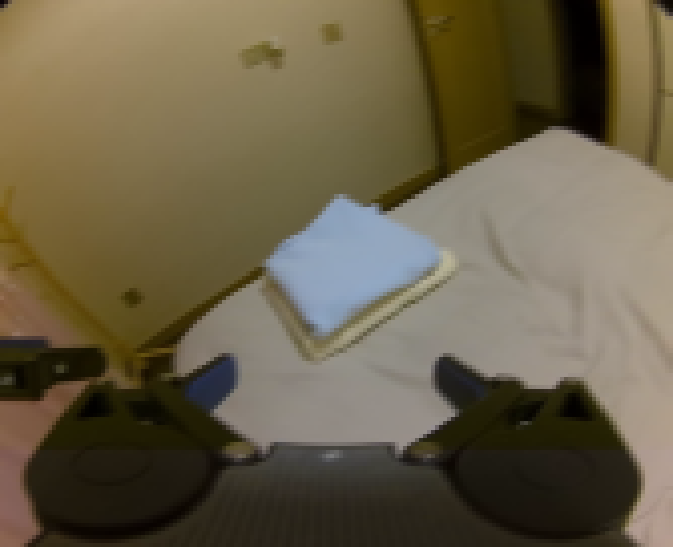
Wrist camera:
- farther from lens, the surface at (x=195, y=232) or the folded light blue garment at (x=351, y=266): The surface at (x=195, y=232).
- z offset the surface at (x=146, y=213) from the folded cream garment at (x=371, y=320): 0.660m.
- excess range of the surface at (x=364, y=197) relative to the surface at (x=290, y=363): 1.256m.
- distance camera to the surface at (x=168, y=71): 0.920m.
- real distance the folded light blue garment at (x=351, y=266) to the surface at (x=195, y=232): 1.116m.
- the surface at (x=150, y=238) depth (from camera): 1.263m.
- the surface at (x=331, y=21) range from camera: 1.080m.
